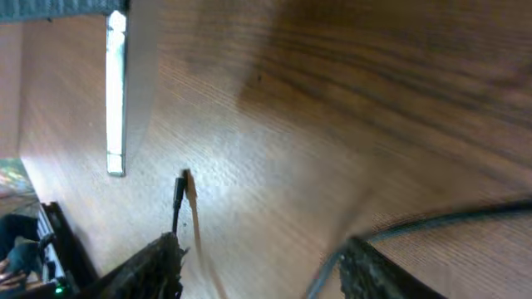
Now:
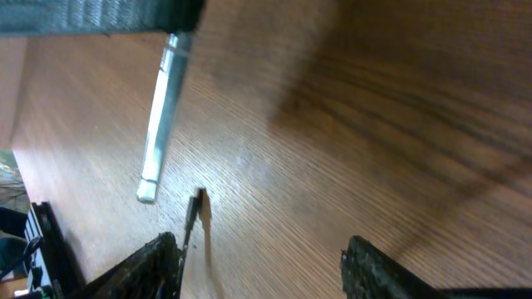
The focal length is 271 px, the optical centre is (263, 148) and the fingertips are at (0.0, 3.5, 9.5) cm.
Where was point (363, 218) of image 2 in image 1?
[324, 178]
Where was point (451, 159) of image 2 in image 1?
[392, 110]
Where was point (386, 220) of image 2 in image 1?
[343, 177]
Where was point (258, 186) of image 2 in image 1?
[234, 160]
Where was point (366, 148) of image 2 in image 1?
[321, 111]
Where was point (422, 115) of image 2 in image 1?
[366, 73]
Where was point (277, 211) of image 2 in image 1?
[251, 181]
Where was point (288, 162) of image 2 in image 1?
[257, 133]
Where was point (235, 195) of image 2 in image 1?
[215, 171]
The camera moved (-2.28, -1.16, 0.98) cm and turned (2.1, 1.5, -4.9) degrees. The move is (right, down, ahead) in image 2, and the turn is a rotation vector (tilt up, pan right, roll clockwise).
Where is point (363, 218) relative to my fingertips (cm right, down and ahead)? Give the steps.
Match in image 1: (324, 178)
Lens distortion: small
Corrected for the turn = (324, 178) rotated by (-2.1, -1.5, 4.9) degrees = (314, 193)
Disparity in x = 314 − 363 = -49 px
Pixels from centre = 314 − 263 = 51 px
Depth = (focal length × move right − pixels from centre × move ahead) ÷ disparity = (271 × (-2.28) − 51 × 0.98) ÷ (-49) = (-617.88 − 49.98) ÷ (-49) = -667.86 ÷ (-49) = 13.6 cm
Right of the camera = (x − centre x) × depth ÷ focal length = (363 − 263) × 13.6 ÷ 271 = 5.0 cm
Down from the camera = (y − centre y) × depth ÷ focal length = (218 − 148) × 13.6 ÷ 271 = 3.5 cm
From the fingertips = (right, down, depth) − fingertips = (5.0, 3.5, 13.6) − (0.0, 3.5, 9.5) = (5.0, 0.0, 4.1) cm
Would closing now pinch that exact spot? no
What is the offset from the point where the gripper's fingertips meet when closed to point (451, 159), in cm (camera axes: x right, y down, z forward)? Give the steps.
Match in image 1: (392, 110)
Lens distortion: small
Corrected for the turn = (392, 110) rotated by (-2.1, -1.5, 4.9) degrees = (385, 131)
Disparity in x = 385 − 451 = -66 px
Pixels from centre = 385 − 263 = 122 px
Depth = (focal length × move right − pixels from centre × move ahead) ÷ disparity = (271 × (-2.28) − 122 × 0.98) ÷ (-66) = (-617.88 − 119.56) ÷ (-66) = -737.44 ÷ (-66) = 11.2 cm
Right of the camera = (x − centre x) × depth ÷ focal length = (451 − 263) × 11.2 ÷ 271 = 7.8 cm
Down from the camera = (y − centre y) × depth ÷ focal length = (159 − 148) × 11.2 ÷ 271 = 0.5 cm
From the fingertips = (right, down, depth) − fingertips = (7.8, 0.5, 11.2) − (0.0, 3.5, 9.5) = (7.8, -3.0, 1.7) cm
Would closing now pinch that exact spot? no
